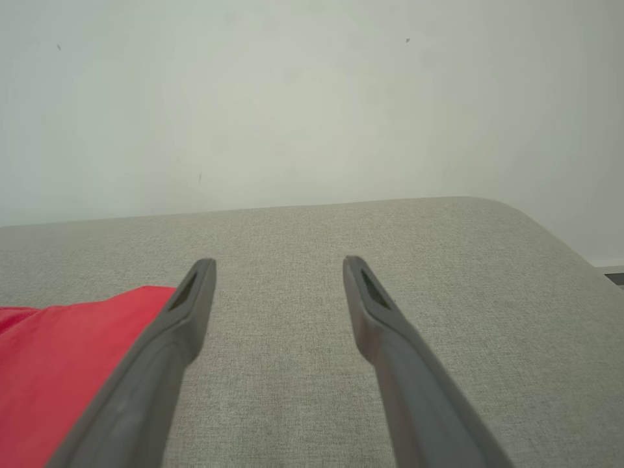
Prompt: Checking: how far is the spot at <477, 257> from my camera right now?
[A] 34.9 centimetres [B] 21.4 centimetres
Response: A

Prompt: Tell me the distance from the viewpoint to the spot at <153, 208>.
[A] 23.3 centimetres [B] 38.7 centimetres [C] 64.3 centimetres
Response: C

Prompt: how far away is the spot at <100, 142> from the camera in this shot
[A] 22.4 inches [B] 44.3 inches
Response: A

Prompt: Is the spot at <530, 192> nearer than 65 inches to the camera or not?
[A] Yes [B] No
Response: A

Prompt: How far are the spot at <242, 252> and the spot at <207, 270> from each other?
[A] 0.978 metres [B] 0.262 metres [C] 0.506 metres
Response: B

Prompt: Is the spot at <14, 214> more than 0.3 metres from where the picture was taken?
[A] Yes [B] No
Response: A

